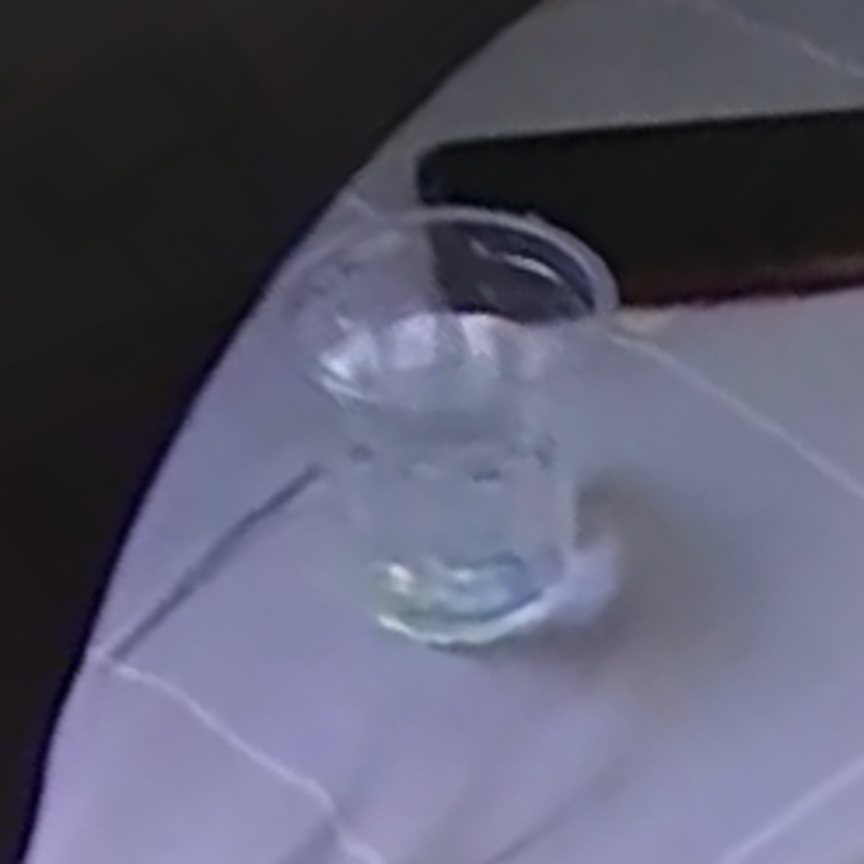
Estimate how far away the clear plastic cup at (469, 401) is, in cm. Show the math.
Edge pixels: (450, 208), (450, 647)
Real size ≈ 9.9 cm
Apparent size = 647 - 208 = 439 px
Focal length ≈ 2080 px
Distance = focal length × real size / apparent size = 2080 × 9.9 / 439 = 46.9 cm
